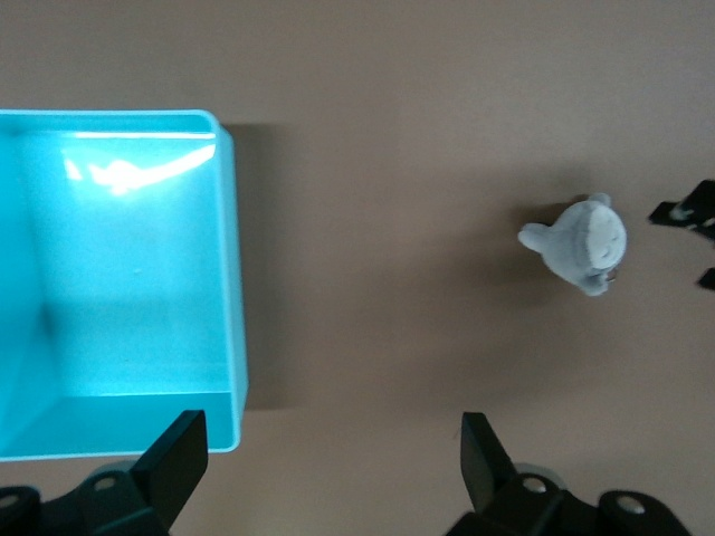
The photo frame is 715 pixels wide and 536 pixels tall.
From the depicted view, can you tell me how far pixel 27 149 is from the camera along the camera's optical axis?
44.0cm

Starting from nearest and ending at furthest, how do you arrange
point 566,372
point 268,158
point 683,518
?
1. point 268,158
2. point 566,372
3. point 683,518

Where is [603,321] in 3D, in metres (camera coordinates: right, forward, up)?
(0.306, 0.542, -0.061)

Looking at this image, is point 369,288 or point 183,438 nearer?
point 183,438

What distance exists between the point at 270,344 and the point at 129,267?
18.0 centimetres

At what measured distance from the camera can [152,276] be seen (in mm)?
483

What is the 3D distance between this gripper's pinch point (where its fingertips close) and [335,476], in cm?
45.2

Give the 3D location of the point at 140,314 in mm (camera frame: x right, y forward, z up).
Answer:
(-253, 493, -48)

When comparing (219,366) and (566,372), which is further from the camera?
(566,372)

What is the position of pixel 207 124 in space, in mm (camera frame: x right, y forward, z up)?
(-143, 400, 138)

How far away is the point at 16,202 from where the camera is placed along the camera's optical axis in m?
0.443

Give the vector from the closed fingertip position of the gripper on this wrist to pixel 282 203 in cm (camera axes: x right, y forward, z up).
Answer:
(-7.6, 31.0, 13.8)

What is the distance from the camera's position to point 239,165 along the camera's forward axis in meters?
0.461

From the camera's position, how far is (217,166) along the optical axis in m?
0.362

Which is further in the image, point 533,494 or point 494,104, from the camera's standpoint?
point 494,104

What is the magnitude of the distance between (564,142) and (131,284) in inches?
20.14

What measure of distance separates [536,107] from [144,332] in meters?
0.509

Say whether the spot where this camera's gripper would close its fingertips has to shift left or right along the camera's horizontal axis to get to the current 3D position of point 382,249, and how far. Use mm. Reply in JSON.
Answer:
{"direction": "right", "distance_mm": 35}

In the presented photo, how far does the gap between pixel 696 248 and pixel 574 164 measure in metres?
0.197

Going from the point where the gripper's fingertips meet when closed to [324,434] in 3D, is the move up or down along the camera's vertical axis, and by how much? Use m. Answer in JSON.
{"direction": "down", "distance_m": 0.144}

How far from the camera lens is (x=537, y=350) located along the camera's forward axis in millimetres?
544

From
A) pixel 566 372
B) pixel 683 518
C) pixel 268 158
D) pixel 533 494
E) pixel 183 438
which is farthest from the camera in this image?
pixel 683 518

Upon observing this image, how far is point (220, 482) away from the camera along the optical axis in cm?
55.5

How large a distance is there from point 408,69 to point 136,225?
334 millimetres

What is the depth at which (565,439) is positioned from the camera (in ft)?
1.903

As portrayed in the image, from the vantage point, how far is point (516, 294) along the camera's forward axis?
52.3 cm

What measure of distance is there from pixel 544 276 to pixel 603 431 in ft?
0.803
